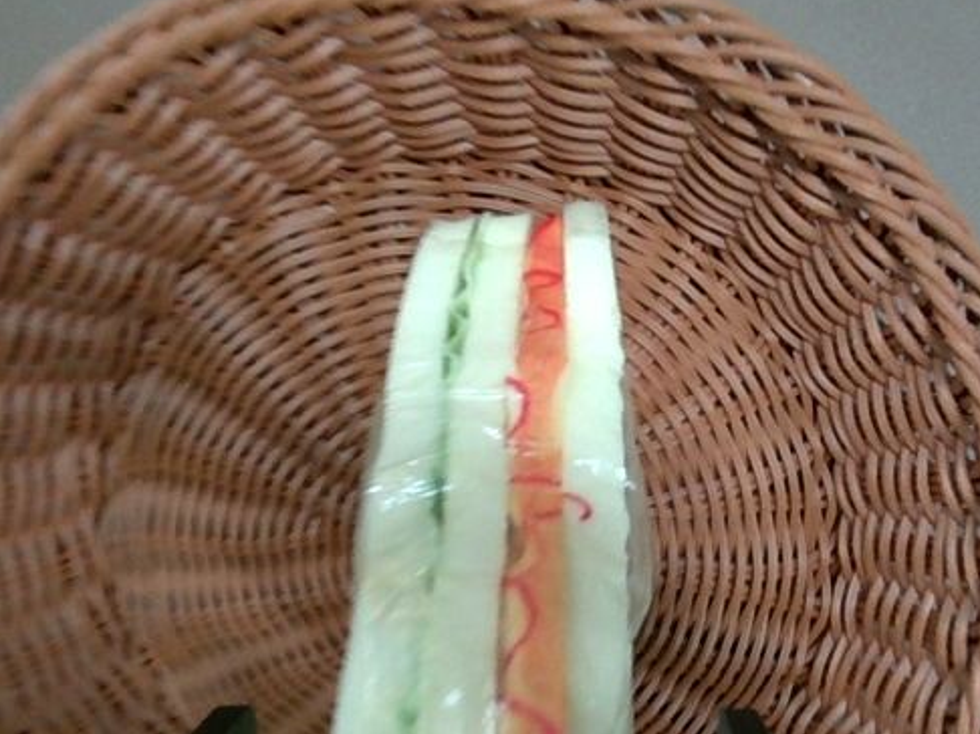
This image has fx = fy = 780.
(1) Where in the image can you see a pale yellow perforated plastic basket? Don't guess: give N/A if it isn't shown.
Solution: N/A
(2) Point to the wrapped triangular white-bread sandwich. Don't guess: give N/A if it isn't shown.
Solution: (491,561)
